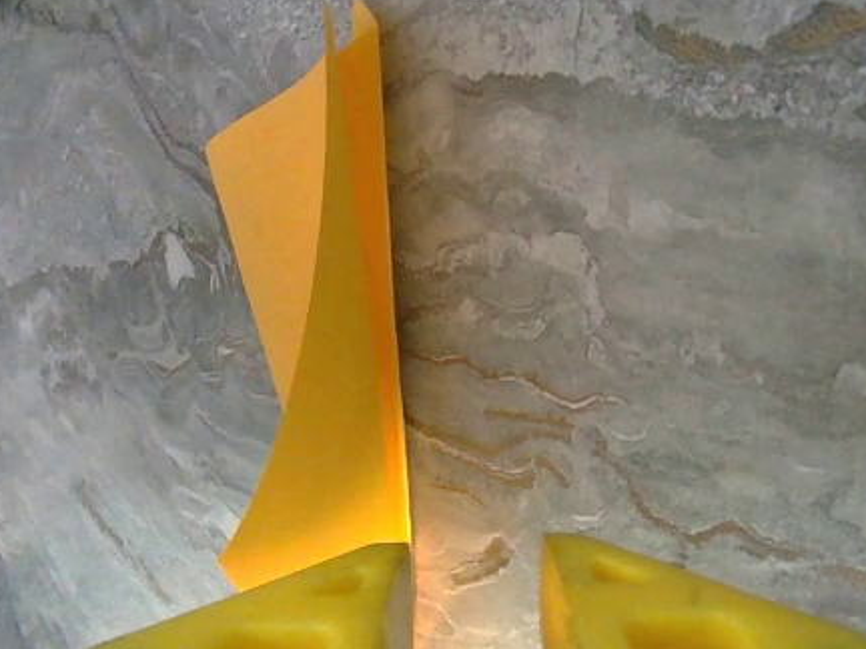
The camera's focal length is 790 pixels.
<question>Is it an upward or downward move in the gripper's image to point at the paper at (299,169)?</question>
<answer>up</answer>
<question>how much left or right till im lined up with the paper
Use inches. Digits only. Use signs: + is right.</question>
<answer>-1.6</answer>
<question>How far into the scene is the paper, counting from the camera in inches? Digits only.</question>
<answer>7.3</answer>
